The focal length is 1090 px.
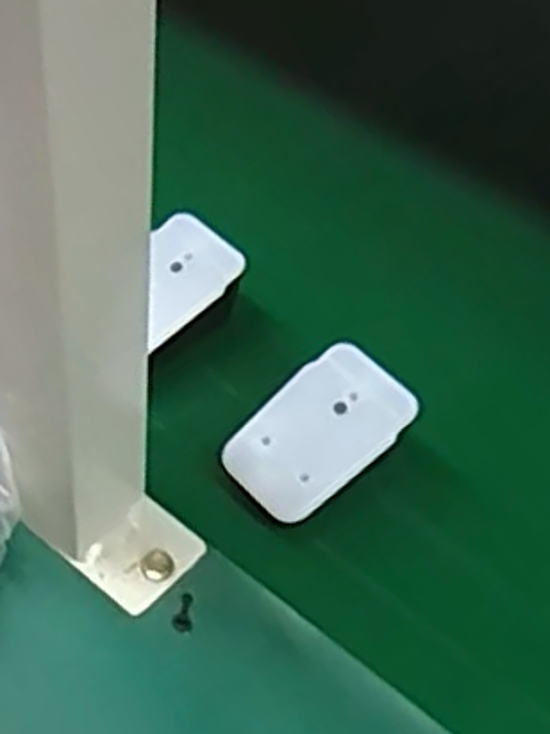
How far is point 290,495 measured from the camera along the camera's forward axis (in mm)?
397

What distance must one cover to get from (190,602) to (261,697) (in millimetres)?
41

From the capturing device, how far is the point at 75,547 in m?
0.383

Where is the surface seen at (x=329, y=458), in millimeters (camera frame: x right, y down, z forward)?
(19, 34, 402)

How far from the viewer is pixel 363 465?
1.325 feet

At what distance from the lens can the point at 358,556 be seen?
0.450 metres

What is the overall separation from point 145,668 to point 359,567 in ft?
0.373

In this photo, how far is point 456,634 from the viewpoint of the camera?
437mm

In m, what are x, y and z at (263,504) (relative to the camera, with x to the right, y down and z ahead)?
(-0.005, 0.050, 0.397)

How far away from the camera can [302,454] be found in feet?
1.320

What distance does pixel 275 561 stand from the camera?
44.8cm

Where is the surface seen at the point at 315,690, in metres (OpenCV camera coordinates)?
(0.013, 0.110, 0.371)

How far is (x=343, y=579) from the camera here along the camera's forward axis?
0.446 m

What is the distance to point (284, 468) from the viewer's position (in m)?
0.401
